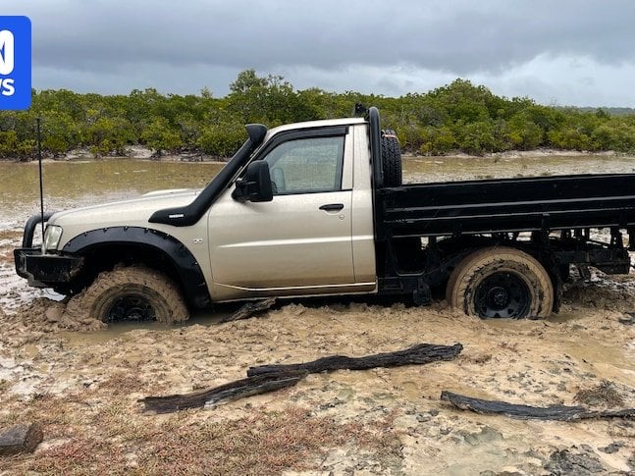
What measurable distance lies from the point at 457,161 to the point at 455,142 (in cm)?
312

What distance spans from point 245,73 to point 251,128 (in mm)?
26622

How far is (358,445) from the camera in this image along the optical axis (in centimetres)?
353

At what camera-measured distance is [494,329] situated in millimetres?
5595

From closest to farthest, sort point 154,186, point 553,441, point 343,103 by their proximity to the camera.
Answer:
point 553,441
point 154,186
point 343,103

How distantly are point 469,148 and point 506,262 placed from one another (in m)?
24.3

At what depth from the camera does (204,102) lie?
117 feet

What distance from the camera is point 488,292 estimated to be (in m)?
5.98

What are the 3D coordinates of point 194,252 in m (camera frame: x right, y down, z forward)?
(-1.08, 0.13, 5.71)

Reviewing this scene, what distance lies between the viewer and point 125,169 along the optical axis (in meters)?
22.4

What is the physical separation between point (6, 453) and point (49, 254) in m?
2.65

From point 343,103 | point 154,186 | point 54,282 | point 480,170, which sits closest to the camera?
point 54,282

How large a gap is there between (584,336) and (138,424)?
382 cm

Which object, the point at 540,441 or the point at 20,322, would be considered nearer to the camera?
the point at 540,441

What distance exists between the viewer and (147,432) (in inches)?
147

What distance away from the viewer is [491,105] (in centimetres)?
3911

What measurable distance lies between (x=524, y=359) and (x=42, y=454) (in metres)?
3.31

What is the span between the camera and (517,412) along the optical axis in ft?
12.7

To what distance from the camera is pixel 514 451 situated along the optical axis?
3.41 metres

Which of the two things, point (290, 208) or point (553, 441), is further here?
point (290, 208)

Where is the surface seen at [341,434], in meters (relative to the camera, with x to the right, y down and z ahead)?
(0.14, 1.13, 3.66)

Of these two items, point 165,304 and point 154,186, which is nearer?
point 165,304

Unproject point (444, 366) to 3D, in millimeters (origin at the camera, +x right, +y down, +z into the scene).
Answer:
(941, 955, 4710)
